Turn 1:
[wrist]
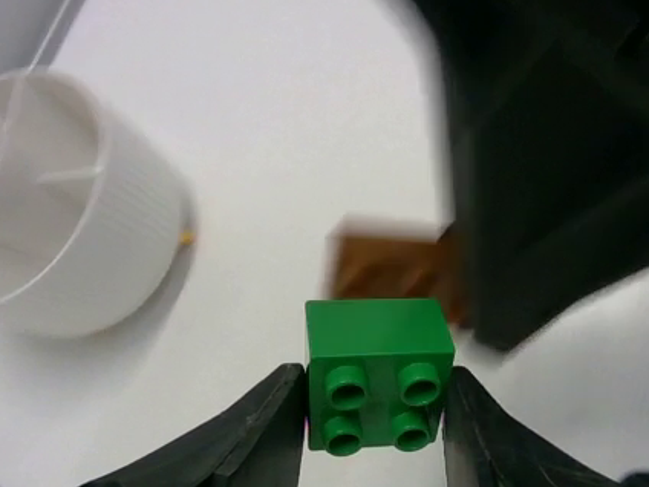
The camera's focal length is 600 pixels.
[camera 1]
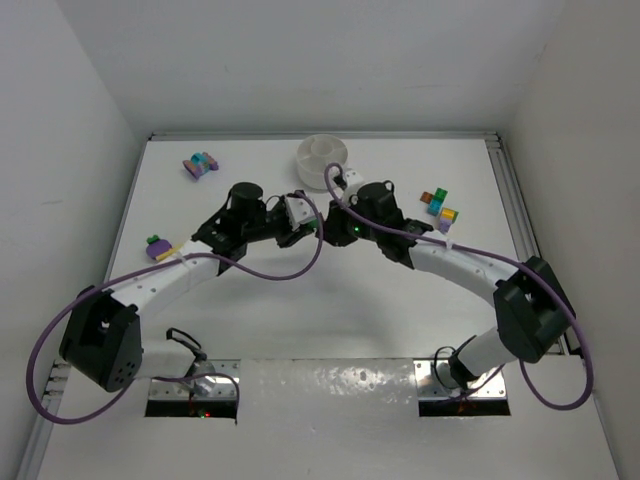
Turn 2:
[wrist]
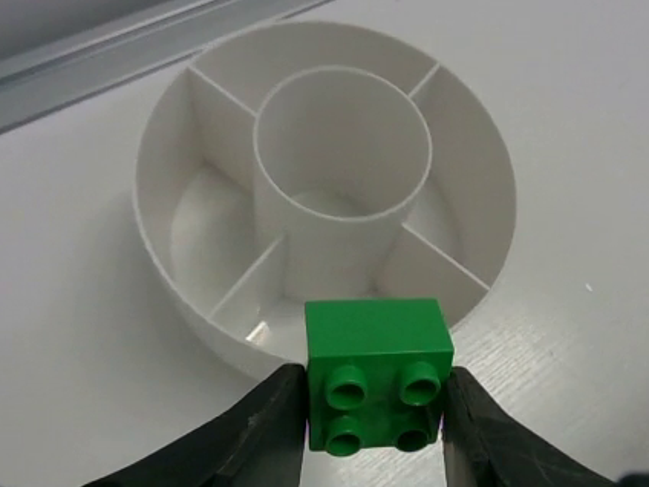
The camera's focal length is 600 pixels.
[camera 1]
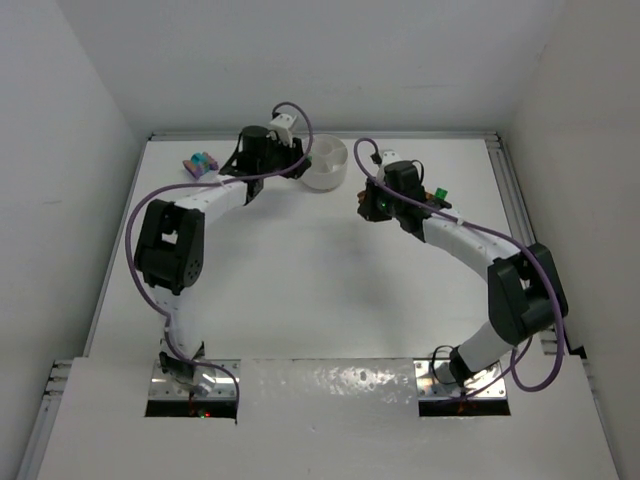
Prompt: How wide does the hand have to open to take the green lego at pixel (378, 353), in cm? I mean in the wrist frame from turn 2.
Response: 3.1 centimetres.

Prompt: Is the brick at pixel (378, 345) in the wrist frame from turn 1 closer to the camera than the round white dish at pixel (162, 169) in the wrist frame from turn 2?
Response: Yes.

